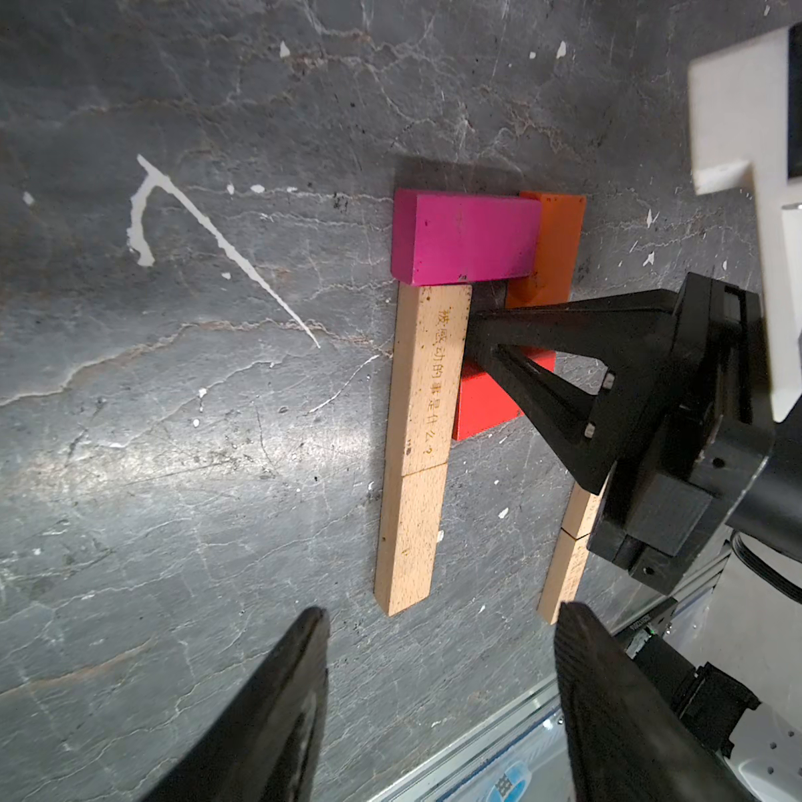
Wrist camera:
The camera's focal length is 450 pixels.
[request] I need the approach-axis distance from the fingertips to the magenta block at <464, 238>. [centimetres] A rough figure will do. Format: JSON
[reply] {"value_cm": 10}
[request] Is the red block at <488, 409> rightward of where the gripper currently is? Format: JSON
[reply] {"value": true}
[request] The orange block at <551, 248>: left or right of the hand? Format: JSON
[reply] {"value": "right"}
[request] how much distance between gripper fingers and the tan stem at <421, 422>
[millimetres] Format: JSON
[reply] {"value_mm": 94}
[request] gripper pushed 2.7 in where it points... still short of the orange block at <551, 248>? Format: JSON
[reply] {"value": true}
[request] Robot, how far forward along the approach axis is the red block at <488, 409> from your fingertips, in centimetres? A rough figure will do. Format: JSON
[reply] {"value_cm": 11}
